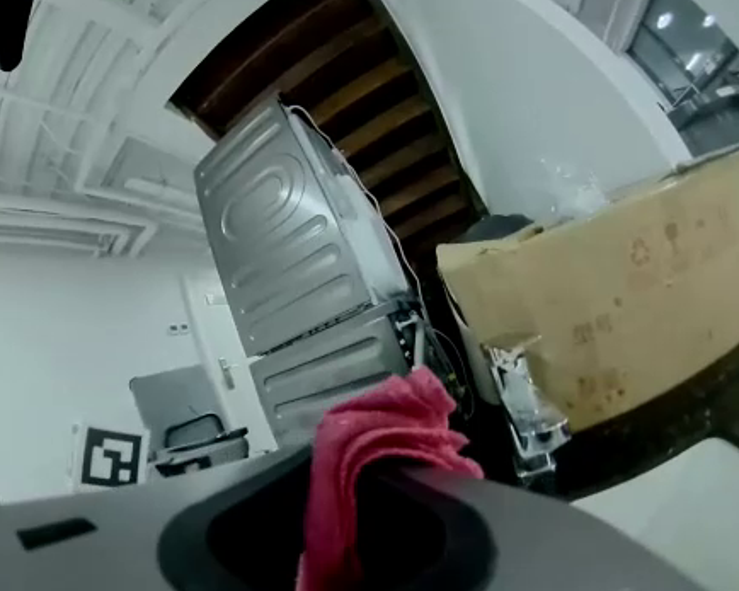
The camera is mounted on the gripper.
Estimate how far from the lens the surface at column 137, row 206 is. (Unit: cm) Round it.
I'd say 149 centimeters.
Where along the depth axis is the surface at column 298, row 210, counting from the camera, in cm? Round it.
It's 71 centimeters away.
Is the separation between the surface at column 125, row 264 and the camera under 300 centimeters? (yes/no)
Yes.
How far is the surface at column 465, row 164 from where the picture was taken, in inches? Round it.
Maybe 75 inches.
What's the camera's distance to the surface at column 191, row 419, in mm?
1464 millimeters, roughly.
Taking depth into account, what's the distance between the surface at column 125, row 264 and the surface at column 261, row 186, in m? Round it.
Approximately 1.93 meters.
